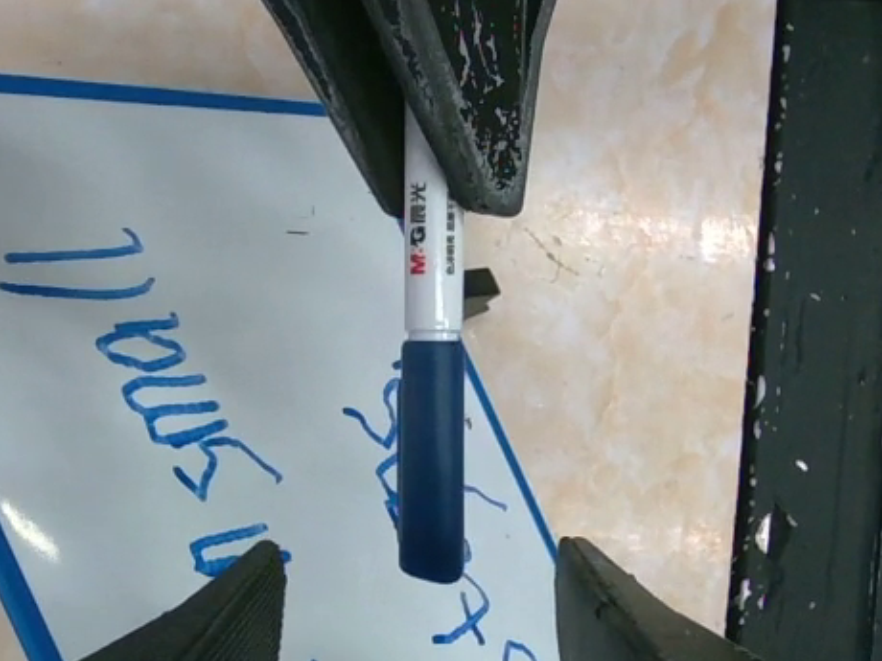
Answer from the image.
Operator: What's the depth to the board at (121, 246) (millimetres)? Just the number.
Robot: 238
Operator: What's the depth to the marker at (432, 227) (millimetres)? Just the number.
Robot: 137
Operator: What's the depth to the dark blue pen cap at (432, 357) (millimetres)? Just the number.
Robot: 139
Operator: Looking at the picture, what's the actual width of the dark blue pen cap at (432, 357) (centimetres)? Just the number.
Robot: 1.1
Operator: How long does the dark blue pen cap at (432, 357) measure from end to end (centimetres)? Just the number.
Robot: 4.1
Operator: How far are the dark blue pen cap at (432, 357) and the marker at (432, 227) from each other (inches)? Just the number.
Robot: 0.8
